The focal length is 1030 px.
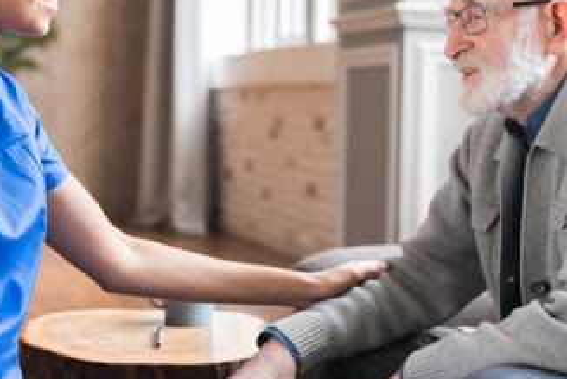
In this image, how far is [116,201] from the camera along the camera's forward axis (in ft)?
24.1

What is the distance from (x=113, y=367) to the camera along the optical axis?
171 cm

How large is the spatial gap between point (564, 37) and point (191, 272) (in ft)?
2.19

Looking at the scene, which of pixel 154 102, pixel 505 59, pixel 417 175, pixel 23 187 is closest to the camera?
pixel 23 187

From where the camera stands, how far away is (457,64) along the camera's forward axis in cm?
166

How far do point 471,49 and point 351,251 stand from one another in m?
0.52

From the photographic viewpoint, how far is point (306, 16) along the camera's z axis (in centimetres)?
549

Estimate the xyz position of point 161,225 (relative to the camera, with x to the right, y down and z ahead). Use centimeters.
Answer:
(-82, 24, 700)

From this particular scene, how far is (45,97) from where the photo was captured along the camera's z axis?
7.11 meters

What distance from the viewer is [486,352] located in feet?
4.47

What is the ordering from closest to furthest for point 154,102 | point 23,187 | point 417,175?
point 23,187 → point 417,175 → point 154,102

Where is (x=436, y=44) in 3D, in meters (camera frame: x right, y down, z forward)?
(0.45, -0.42, 3.01)

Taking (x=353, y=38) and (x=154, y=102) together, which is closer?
(x=353, y=38)

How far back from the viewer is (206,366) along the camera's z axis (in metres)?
1.73

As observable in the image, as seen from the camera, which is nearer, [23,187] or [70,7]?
[23,187]

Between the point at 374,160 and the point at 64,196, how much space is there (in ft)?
6.39

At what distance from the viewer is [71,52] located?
7142mm

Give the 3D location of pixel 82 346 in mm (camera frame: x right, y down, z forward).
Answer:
(-353, 275, 1820)

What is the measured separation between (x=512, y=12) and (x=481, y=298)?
58 cm

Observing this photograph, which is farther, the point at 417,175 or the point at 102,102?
the point at 102,102

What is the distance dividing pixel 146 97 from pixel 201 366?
5407 mm

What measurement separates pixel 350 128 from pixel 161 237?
9.88 ft

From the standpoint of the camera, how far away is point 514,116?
5.30 ft
